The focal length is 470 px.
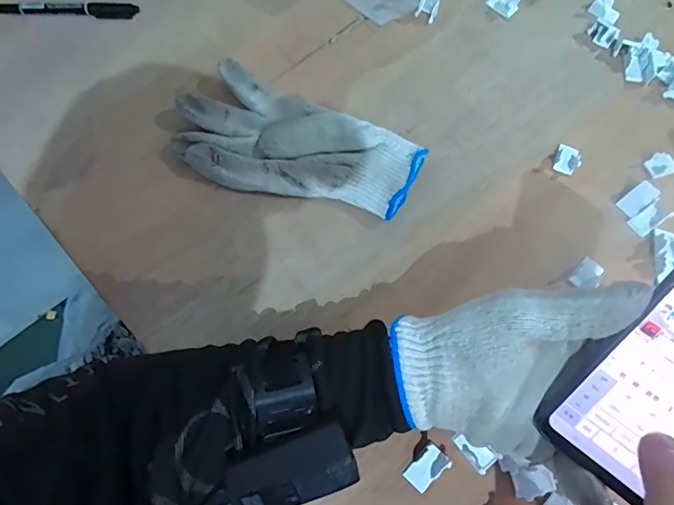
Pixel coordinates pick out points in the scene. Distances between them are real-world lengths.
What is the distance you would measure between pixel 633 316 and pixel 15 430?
0.31 m

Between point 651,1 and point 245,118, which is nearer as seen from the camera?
point 245,118

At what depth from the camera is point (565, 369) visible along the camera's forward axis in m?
0.27

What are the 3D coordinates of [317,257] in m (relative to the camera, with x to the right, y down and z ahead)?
(-0.016, 0.004, 0.382)

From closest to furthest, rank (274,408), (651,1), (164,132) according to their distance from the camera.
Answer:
(274,408) < (164,132) < (651,1)

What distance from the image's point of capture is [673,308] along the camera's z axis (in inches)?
9.11

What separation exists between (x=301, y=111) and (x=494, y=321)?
0.882ft

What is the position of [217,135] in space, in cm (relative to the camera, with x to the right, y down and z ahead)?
(-10.5, -10.2, 41.1)

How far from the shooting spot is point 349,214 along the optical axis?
40.0 cm

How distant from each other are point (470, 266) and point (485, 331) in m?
0.14

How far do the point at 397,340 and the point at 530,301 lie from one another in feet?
0.26

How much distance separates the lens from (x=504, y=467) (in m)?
0.33

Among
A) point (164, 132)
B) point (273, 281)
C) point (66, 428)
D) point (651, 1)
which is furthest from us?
point (651, 1)

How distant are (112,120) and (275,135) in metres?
0.15

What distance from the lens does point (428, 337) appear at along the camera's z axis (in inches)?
11.19

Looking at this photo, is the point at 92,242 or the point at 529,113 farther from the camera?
the point at 529,113

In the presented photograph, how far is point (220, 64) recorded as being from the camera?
0.43 meters

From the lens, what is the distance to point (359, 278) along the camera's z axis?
37.7 cm

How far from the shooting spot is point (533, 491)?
319 mm

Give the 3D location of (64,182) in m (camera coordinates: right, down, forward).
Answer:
(-0.232, -0.060, 0.399)

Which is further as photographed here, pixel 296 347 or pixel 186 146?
pixel 186 146

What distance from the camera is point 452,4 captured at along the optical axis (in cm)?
49.5

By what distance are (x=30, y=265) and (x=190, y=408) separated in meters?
0.65
